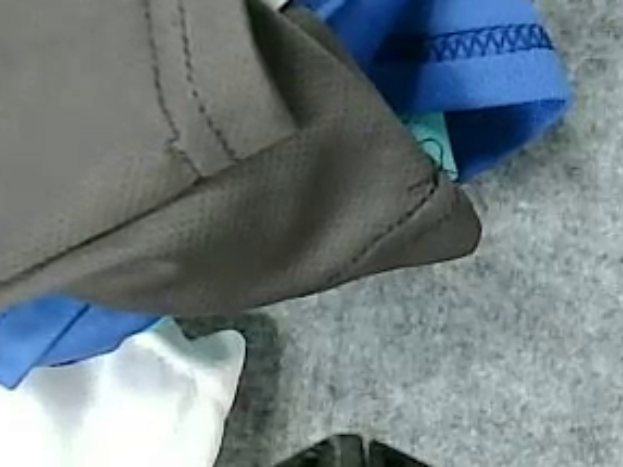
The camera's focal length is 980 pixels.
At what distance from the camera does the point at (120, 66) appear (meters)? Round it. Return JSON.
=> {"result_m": 0.17}
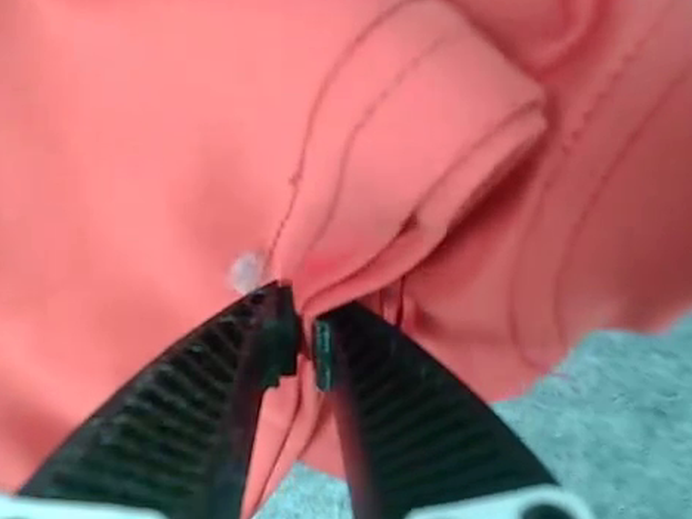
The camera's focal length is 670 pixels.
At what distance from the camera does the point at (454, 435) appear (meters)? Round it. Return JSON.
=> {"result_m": 0.10}
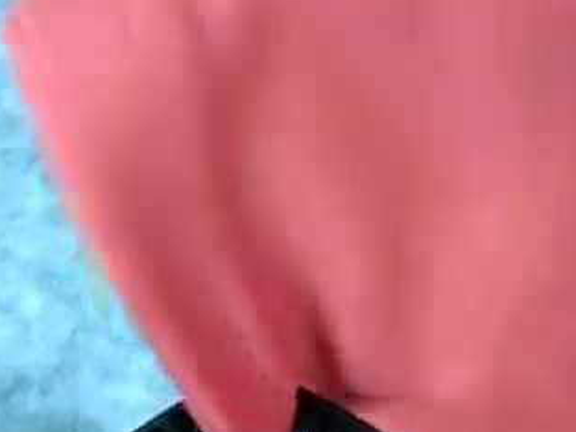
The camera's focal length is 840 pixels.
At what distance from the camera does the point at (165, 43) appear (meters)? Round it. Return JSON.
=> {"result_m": 0.12}
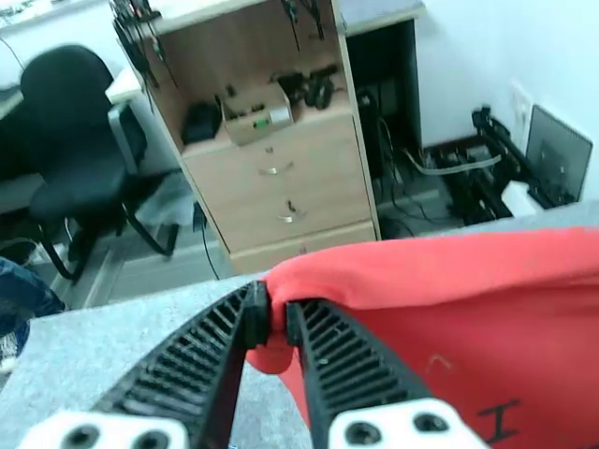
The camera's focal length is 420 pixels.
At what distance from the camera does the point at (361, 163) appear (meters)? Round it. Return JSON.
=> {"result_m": 1.29}
